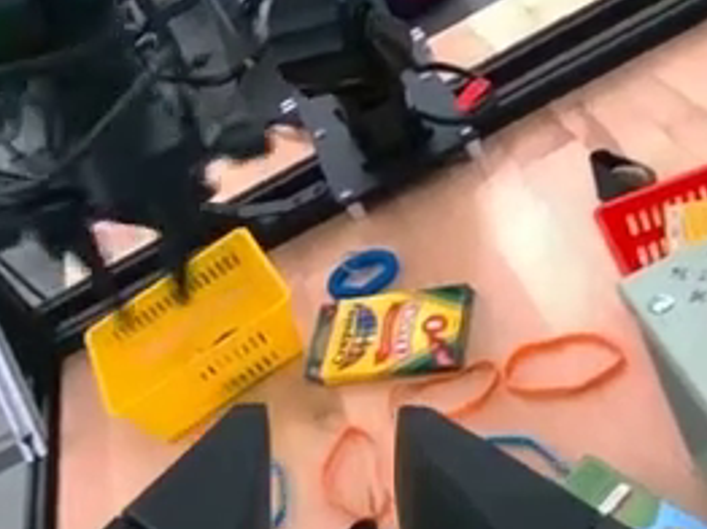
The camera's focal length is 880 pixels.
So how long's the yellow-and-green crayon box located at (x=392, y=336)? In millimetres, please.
116 millimetres.

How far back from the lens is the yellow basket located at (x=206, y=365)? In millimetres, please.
Roughly 623 millimetres.

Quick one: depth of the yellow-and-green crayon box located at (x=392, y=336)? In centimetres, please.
Its depth is about 59.8 centimetres.

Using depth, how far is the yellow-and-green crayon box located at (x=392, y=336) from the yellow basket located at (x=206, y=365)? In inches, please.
Roughly 5.2 inches.

